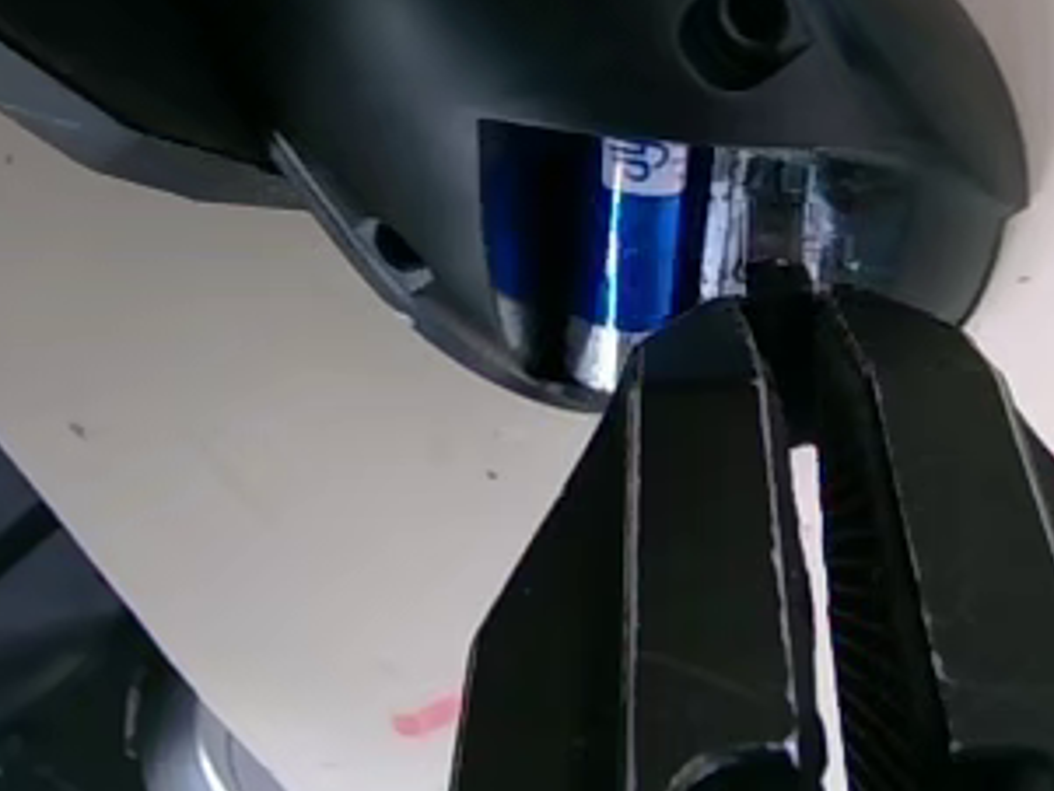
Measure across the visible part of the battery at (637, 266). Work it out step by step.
Physical size ≈ 1.0 cm
Opposite edges: (580, 259), (695, 274)
Size in the image = √((695 - 580)² + (274 - 259)²) = 116 px
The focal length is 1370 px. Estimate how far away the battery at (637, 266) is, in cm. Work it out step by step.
Distance from the camera = focal length × physical size / size in the image = 1370 × 1.0 / 116 = 11.8 cm
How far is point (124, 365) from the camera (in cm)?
18.3
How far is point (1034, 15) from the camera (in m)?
0.13
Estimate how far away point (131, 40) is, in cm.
12.1
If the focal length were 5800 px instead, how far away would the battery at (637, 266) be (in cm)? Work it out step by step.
Distance from the camera = focal length × physical size / size in the image = 5800 × 1.0 / 116 = 50.0 cm
